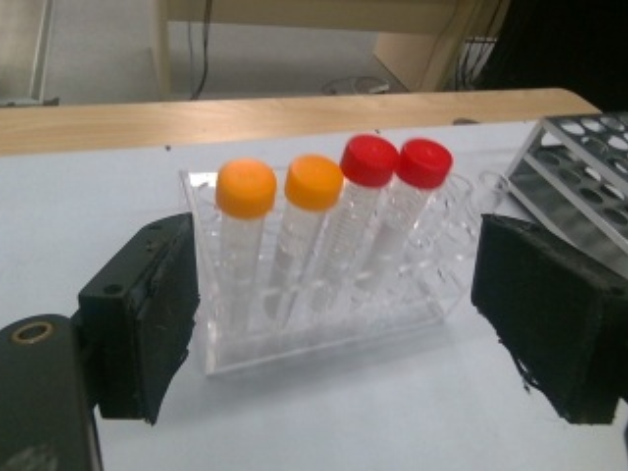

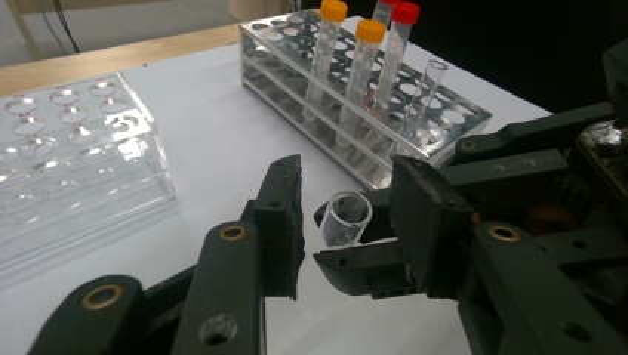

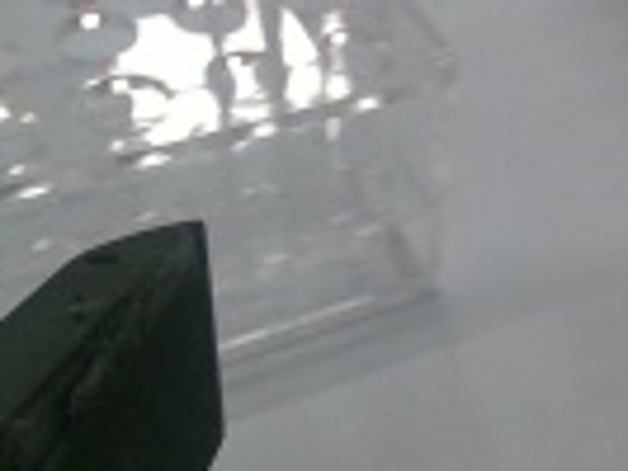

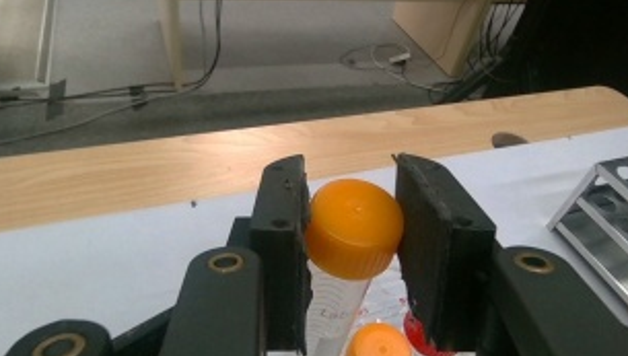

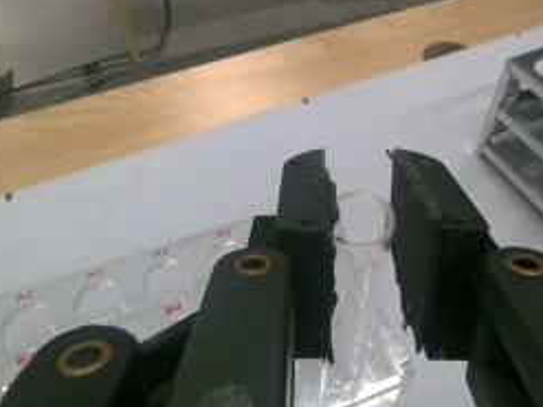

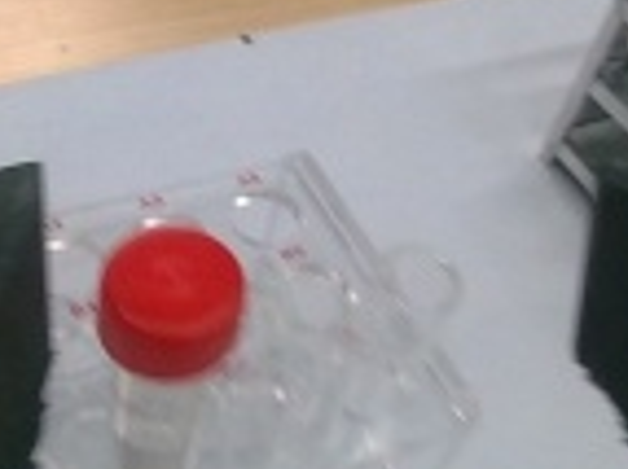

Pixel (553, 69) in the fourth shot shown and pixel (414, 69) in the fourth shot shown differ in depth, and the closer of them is pixel (553, 69) in the fourth shot shown.
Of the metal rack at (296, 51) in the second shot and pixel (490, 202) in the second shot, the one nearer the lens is pixel (490, 202) in the second shot.
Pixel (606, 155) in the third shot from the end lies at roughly 47.0 centimeters from the camera.
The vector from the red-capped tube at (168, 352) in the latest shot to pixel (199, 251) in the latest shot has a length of 1.5 centimeters.
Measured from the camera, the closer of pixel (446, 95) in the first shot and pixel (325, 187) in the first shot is pixel (325, 187) in the first shot.
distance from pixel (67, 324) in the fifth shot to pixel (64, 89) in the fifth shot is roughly 149.7 centimeters
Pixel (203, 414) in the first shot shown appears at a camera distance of 20.5 centimeters.
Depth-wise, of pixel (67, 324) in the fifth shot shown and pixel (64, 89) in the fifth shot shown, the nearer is pixel (67, 324) in the fifth shot shown.
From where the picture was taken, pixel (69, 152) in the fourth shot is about 38.3 centimeters away.
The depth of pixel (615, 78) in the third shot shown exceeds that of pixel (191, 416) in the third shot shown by 23.7 centimeters.
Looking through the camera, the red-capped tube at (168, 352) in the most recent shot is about 13.0 centimeters away.
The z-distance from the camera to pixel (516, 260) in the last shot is 32.7 centimeters.
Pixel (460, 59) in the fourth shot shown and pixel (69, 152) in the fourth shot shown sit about 174.3 centimeters from each other.
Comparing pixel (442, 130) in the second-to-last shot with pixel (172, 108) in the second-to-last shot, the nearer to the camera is pixel (442, 130) in the second-to-last shot.
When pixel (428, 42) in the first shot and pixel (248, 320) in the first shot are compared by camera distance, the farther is pixel (428, 42) in the first shot.
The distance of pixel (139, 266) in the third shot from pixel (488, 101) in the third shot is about 24.5 centimeters.
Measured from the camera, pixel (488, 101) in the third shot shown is 32.2 centimeters away.
